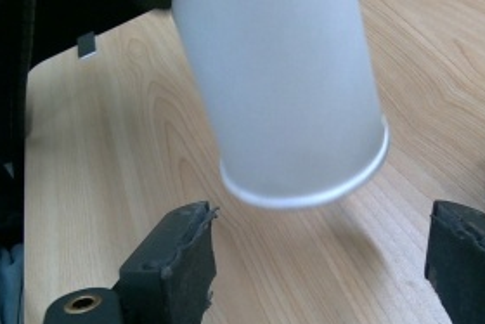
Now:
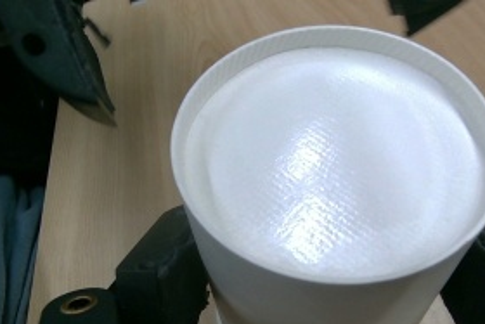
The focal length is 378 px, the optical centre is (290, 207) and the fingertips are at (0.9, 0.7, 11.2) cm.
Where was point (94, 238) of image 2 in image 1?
[77, 266]
